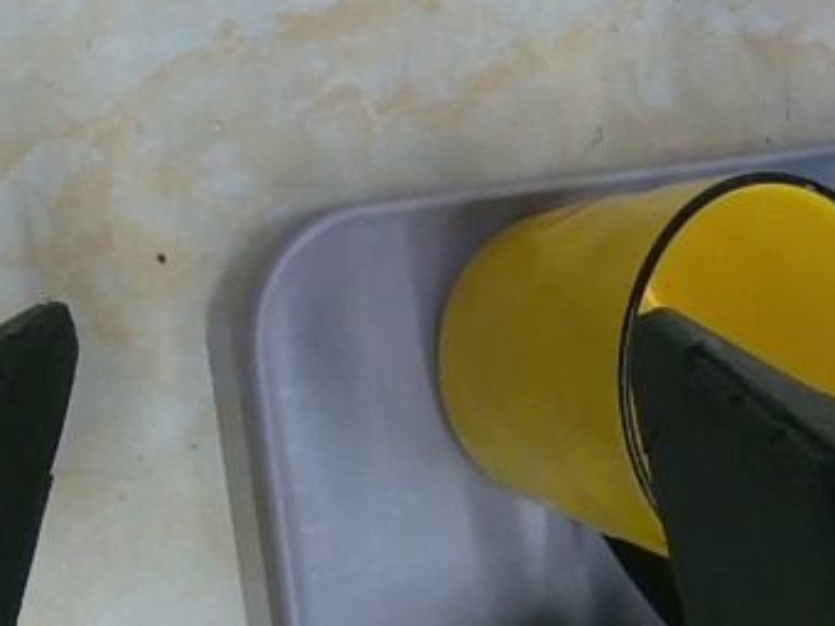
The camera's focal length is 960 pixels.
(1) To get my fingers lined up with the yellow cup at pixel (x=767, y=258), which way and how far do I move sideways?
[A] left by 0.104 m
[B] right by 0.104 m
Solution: B
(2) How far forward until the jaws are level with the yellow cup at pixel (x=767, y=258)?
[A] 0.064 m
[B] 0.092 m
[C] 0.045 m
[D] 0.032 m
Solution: A
